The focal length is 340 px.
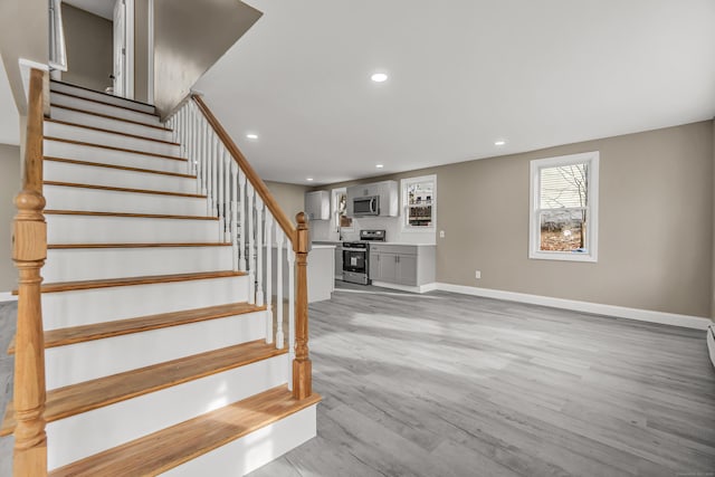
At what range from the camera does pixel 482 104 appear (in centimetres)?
338

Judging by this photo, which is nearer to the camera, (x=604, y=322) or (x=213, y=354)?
(x=213, y=354)

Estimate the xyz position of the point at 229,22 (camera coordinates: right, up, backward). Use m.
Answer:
(-0.87, 1.47, -2.29)

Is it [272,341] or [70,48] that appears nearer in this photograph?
[272,341]

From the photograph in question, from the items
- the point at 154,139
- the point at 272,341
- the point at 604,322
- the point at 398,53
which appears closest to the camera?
the point at 272,341

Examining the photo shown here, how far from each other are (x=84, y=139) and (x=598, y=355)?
487 centimetres

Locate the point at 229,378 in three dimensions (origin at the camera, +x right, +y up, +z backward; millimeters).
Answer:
(-655, -715, -1717)

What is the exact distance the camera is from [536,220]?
5148 mm

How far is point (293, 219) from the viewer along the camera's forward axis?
9039mm

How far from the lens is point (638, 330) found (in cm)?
379

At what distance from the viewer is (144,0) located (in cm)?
440

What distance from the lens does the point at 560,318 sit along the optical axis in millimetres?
4273

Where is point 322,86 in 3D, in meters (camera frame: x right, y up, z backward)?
(-0.32, 1.38, -3.04)

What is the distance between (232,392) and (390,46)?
241cm

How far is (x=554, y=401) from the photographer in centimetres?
221

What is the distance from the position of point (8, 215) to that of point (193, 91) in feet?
14.4

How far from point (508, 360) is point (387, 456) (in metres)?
1.71

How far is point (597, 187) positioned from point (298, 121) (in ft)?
13.2

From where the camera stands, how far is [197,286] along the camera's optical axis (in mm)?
2076

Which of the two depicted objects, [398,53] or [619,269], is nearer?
[398,53]

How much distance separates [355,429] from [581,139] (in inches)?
184

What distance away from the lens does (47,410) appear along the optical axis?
1274 millimetres

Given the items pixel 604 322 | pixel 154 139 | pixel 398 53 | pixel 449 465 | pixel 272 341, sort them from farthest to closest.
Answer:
pixel 604 322, pixel 154 139, pixel 398 53, pixel 272 341, pixel 449 465
